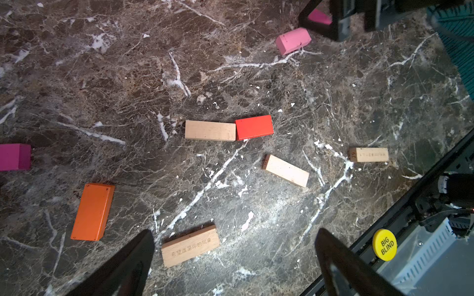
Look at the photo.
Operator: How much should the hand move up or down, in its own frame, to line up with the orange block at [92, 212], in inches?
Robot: down 2.9 in
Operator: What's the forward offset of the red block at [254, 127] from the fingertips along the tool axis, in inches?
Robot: 7.2 in
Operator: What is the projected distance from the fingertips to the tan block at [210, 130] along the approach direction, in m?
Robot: 0.167 m
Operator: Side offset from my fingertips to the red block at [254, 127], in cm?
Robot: right 3.4 cm
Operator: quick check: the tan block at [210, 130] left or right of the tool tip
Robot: left
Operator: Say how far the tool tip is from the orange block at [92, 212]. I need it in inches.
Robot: 8.0 in
